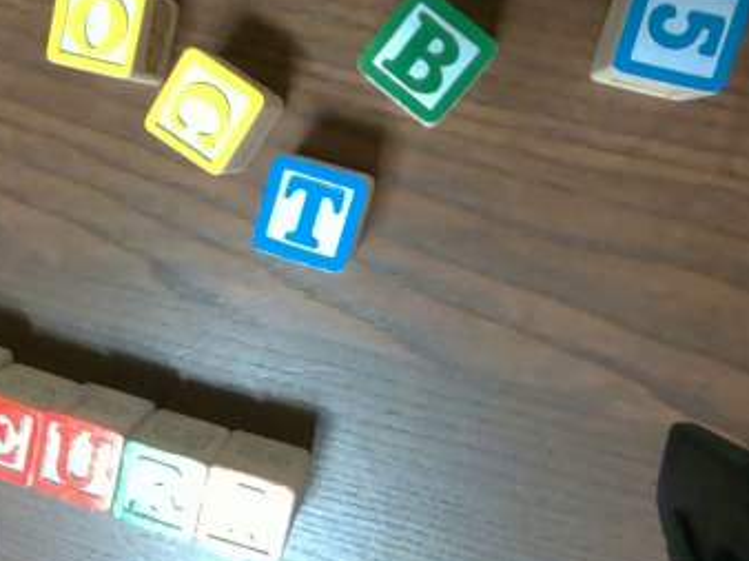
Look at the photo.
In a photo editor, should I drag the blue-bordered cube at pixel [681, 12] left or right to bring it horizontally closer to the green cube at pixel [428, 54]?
left
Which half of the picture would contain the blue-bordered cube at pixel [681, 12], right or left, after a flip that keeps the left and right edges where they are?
right
